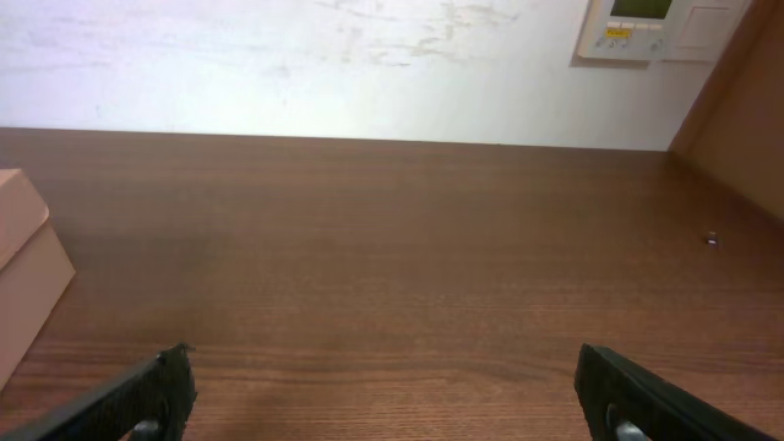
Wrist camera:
Query: fingertips—the box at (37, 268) distance?
Result: Distance from the claw tips to the box is estimated at 32.1 centimeters.
